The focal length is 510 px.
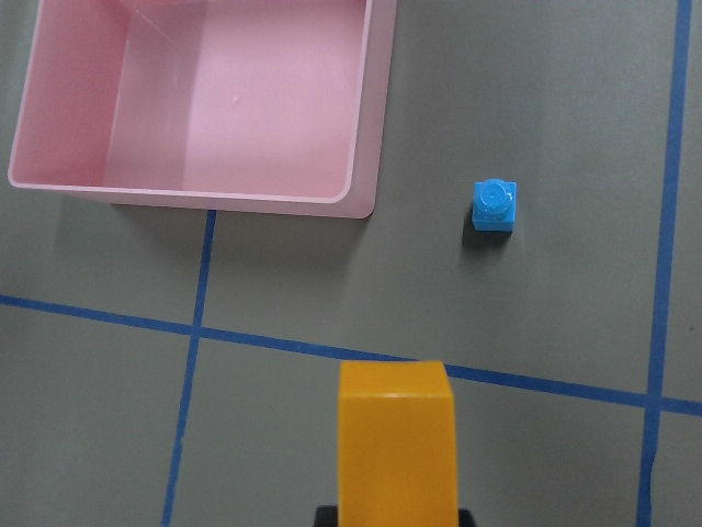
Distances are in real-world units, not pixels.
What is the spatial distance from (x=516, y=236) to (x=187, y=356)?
1.057ft

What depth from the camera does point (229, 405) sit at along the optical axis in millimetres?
469

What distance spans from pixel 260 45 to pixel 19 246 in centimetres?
35.0

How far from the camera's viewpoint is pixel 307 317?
1.501 feet

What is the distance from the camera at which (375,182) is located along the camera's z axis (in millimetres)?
444

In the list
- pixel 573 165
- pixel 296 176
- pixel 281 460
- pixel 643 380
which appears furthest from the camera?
pixel 296 176

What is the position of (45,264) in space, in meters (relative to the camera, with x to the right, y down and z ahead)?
(-0.335, 0.002, 0.553)

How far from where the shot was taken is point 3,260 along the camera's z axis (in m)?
0.57

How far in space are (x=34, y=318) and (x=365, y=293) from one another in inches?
14.64

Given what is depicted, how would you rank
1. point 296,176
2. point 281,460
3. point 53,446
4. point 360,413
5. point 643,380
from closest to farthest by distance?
point 360,413 < point 643,380 < point 281,460 < point 296,176 < point 53,446

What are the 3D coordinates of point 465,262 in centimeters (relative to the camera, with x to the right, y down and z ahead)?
(9.5, 0.1, 42.3)

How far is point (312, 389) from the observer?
448 millimetres

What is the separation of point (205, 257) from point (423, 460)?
1.321ft

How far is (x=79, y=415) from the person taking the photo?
1.689ft

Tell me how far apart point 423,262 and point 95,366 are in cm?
35.0

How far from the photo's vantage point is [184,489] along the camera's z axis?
471mm

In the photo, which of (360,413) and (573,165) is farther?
(573,165)

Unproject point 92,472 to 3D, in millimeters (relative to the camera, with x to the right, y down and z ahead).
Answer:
(-258, 209, 502)

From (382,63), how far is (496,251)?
7.28 inches

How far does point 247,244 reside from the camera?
1.590ft

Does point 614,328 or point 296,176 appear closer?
point 614,328

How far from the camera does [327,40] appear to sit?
1.587ft

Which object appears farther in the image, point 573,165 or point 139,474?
point 139,474
